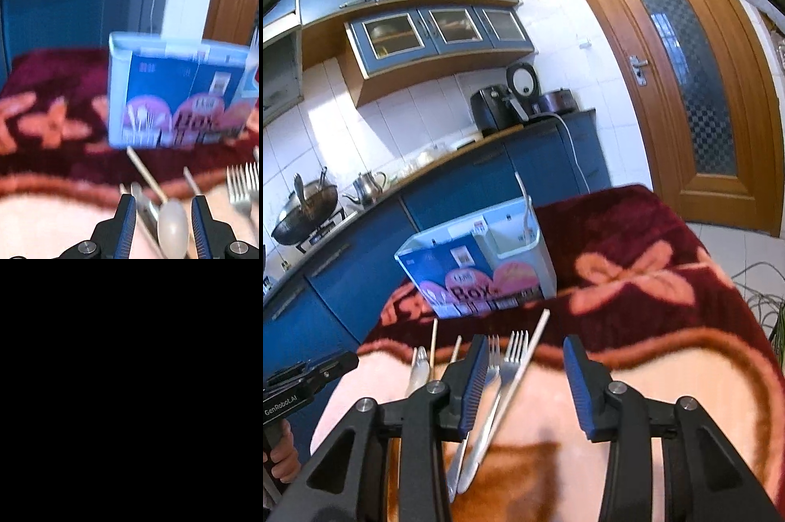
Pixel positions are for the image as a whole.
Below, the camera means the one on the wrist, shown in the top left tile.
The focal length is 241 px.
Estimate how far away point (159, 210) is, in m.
0.21
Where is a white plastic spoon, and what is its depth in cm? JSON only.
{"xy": [173, 227], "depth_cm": 19.5}
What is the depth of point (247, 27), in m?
1.34
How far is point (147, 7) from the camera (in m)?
1.20
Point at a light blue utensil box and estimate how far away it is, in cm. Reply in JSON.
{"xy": [179, 91], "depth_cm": 23.9}
